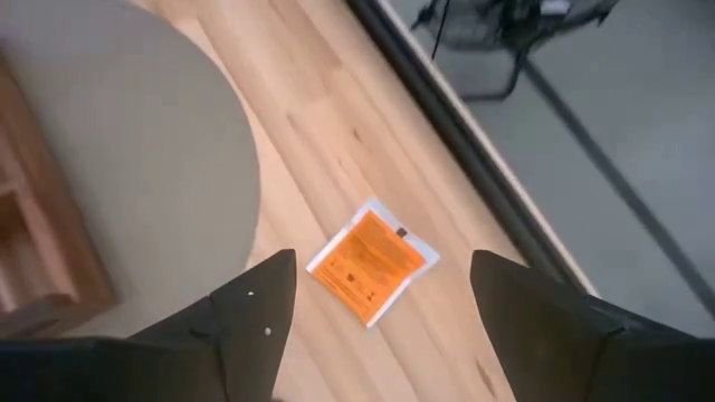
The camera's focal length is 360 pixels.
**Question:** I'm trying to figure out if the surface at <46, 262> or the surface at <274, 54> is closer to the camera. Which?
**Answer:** the surface at <46, 262>

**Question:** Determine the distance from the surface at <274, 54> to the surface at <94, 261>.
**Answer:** 21.8 centimetres

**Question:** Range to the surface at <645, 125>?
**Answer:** 143.5 centimetres

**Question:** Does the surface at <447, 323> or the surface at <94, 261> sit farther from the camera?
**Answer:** the surface at <447, 323>

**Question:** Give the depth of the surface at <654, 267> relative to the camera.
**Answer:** 126.2 centimetres

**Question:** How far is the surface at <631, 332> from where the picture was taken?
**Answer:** 6.1 centimetres

